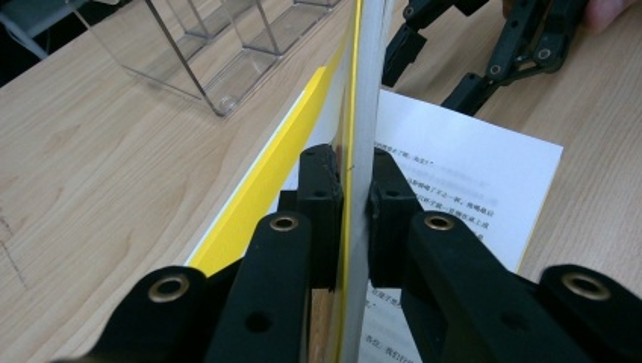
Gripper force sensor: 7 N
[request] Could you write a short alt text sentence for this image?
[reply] Black gripper jaws hold part of an open book over a light wood-grain table.
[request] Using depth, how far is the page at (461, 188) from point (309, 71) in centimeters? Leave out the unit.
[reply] 17
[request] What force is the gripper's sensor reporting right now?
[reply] The gripper force sensor reads 7 N.
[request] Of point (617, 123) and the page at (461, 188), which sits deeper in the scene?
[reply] point (617, 123)
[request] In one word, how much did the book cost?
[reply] Unknown
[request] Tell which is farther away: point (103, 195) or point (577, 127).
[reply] point (103, 195)
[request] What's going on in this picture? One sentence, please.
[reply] A black gripper is pinching part of a book with yellow and white parts above a wooden-looking table, with a second black gripper and a clear plastic rack nearby.
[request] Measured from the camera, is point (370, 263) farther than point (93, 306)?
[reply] No
